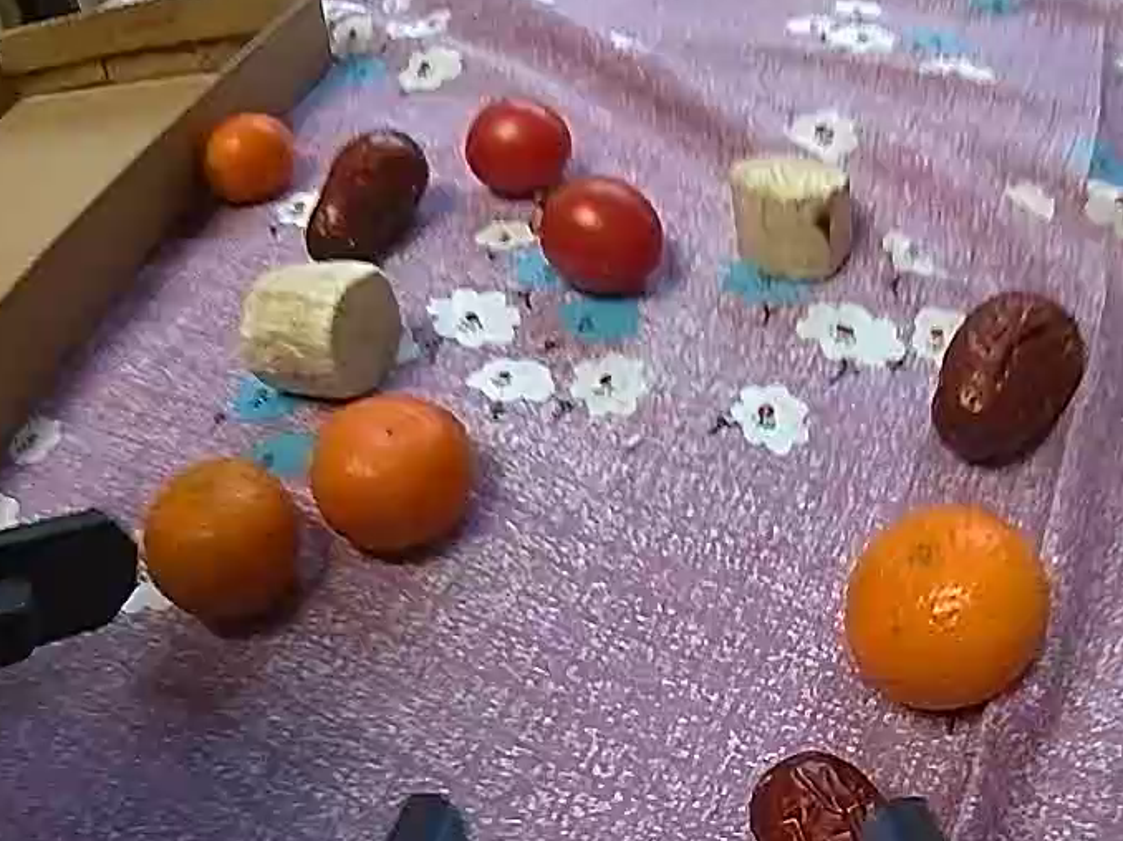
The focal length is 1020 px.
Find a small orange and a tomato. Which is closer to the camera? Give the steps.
Small orange: pixel (946, 608), depth ≈ 16.5 cm
Tomato: pixel (597, 227), depth ≈ 24.5 cm
Comparison: 16.5 < 24.5
Closer to the camera: small orange
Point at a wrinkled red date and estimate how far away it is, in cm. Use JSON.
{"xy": [807, 810], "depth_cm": 15.6}
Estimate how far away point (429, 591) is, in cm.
20.3
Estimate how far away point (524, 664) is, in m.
0.19
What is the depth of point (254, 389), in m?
0.25
